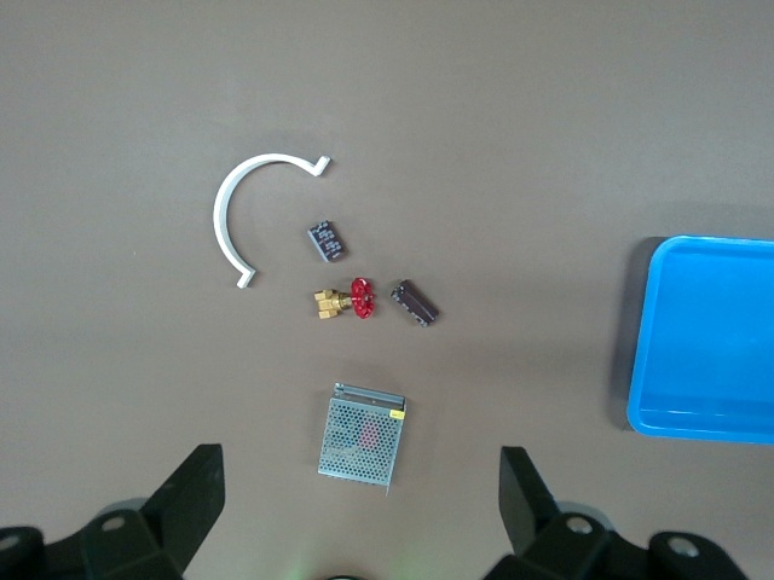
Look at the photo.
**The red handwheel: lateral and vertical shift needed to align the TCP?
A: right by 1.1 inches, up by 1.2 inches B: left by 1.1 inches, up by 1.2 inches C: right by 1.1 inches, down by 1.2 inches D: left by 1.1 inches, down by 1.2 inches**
B

